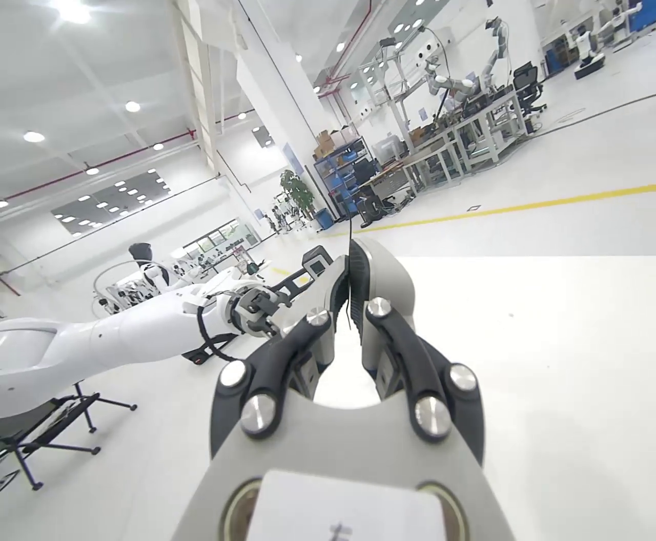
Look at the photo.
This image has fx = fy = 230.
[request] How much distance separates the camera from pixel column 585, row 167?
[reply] 82.1in
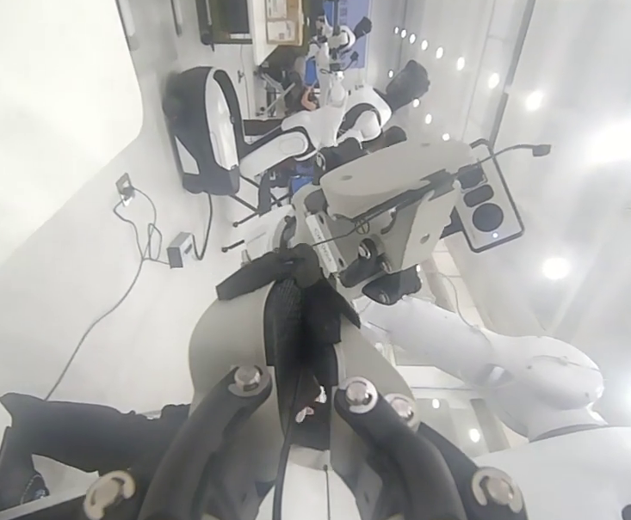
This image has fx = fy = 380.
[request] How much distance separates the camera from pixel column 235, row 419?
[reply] 3.3in
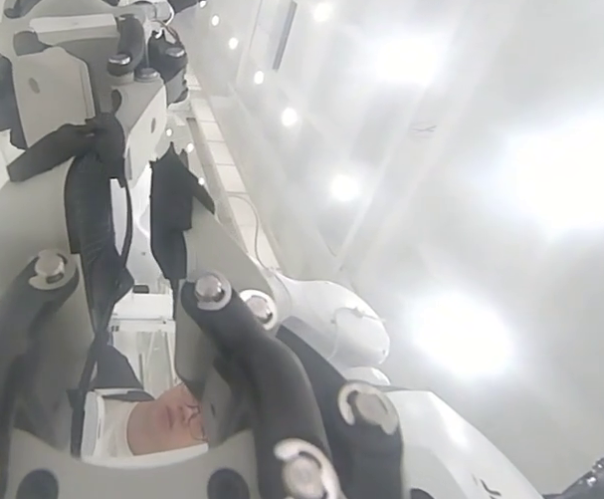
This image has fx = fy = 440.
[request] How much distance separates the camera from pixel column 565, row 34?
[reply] 149.4in
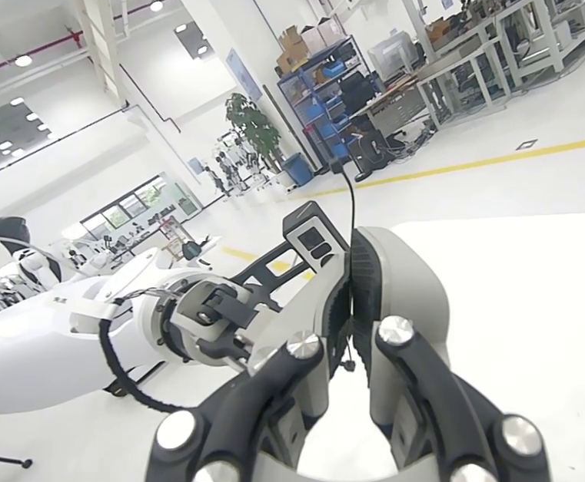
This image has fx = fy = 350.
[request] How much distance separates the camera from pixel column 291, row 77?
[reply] 178.5in
